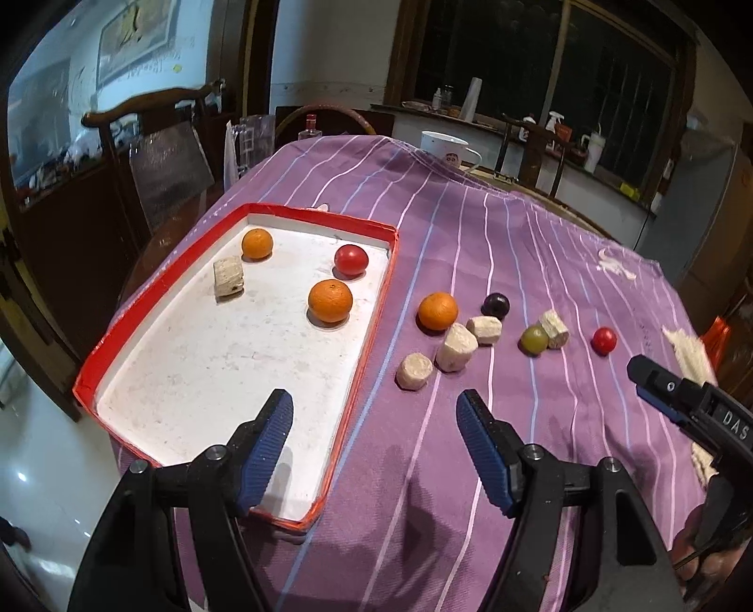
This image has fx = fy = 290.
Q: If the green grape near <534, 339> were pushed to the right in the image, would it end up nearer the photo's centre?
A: no
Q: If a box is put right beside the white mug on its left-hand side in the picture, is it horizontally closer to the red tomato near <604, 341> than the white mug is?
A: no
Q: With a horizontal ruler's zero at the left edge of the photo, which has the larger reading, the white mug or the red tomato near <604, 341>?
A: the red tomato
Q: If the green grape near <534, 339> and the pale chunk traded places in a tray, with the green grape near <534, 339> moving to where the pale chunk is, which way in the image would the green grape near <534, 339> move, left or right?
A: left
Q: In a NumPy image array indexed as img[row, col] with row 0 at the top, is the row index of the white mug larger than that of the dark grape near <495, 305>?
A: no
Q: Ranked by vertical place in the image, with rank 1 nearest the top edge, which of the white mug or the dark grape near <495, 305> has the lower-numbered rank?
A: the white mug
